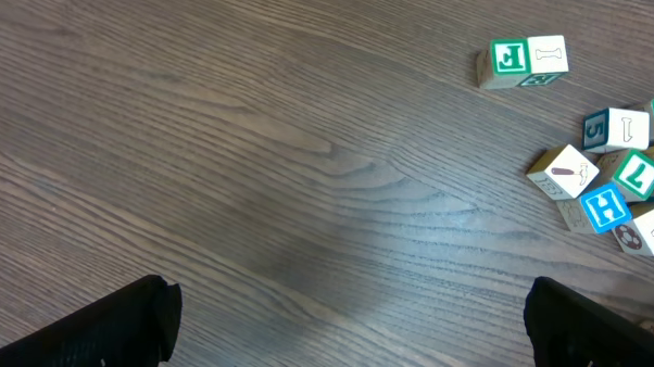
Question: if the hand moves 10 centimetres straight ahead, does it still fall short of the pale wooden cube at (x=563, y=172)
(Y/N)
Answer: Y

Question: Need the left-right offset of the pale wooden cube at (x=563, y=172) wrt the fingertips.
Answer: That's 0.170 metres right.

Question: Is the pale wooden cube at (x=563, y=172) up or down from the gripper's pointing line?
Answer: Shift down.

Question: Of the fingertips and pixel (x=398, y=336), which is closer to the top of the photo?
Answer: The fingertips are closer to the top edge than pixel (x=398, y=336).

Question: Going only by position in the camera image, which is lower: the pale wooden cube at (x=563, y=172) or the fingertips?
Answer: In the camera image, the fingertips appear lower than the pale wooden cube at (x=563, y=172).

